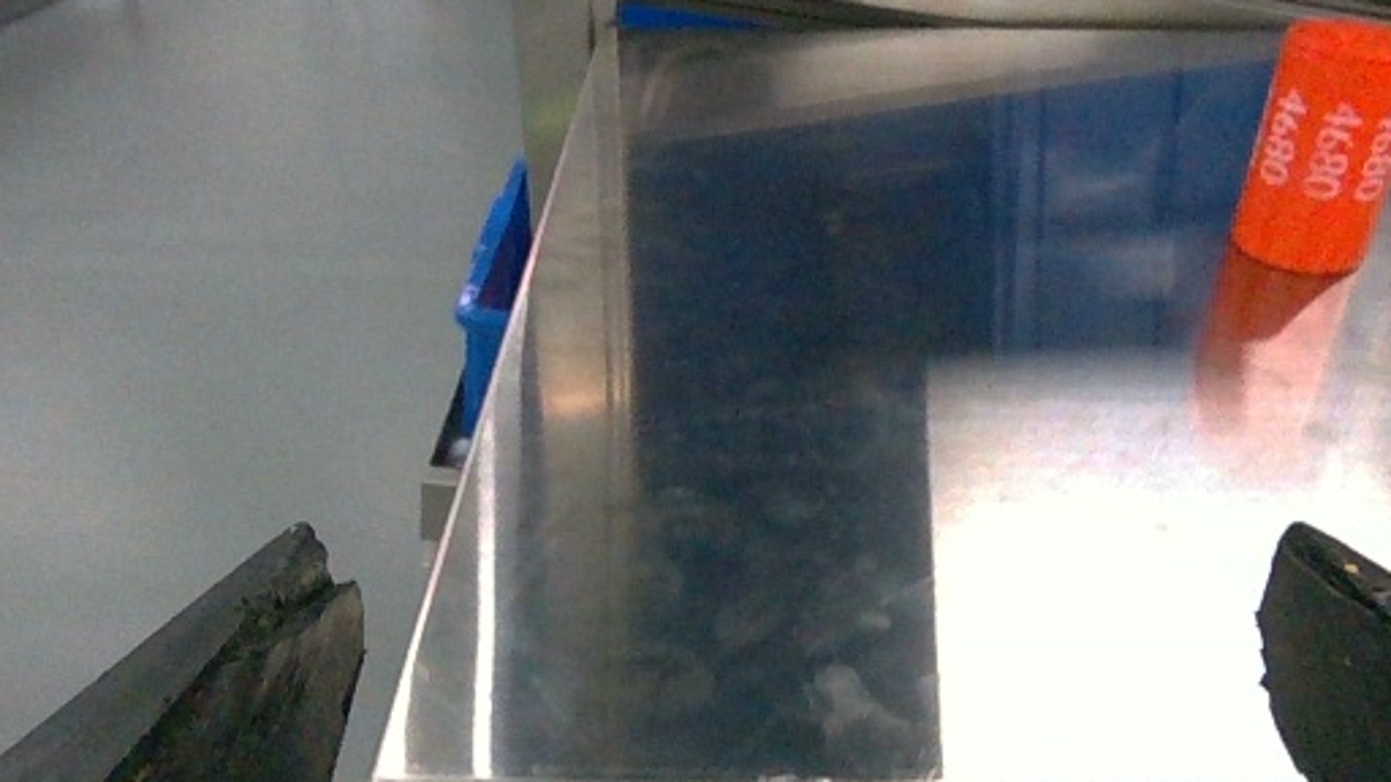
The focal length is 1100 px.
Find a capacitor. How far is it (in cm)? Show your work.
Pixel: (1329, 147)
Edges: (1284, 274), (1367, 24)
Size in the image = sqrt((1367 - 1284)^2 + (274 - 24)^2) = 263 px
True size ≈ 9.4 cm
Depth = focal length * true size / size in the image = 1100 * 9.4 / 263 = 39.3 cm
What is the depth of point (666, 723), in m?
0.229
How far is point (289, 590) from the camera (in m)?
0.088
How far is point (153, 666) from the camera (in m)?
0.077
